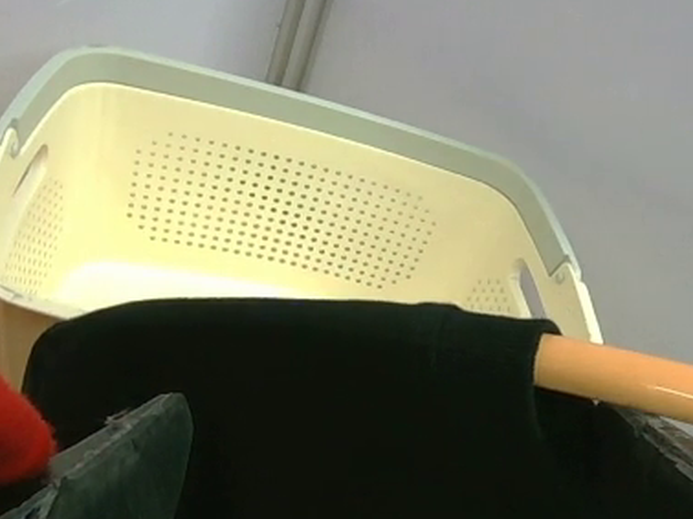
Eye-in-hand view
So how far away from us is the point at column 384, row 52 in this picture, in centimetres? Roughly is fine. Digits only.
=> 68
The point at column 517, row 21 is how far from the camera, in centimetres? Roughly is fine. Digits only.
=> 59
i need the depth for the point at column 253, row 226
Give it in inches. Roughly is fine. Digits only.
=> 25
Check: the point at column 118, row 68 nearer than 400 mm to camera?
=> No.
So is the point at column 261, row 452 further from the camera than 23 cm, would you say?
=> No.
